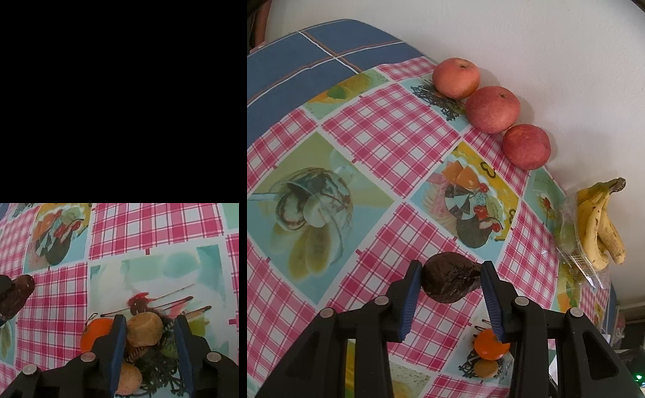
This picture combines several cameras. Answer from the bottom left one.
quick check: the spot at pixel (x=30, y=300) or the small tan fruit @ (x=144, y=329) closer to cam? small tan fruit @ (x=144, y=329)
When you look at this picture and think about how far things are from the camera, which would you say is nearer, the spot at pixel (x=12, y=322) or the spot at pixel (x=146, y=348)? spot at pixel (x=146, y=348)
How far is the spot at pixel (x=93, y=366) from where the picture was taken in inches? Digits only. 3.0
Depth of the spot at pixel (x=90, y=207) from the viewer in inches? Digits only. 8.0
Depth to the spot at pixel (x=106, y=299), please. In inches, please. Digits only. 6.6
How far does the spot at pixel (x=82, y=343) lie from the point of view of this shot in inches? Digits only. 5.3
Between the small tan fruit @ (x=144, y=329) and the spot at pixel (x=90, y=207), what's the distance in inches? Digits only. 6.1
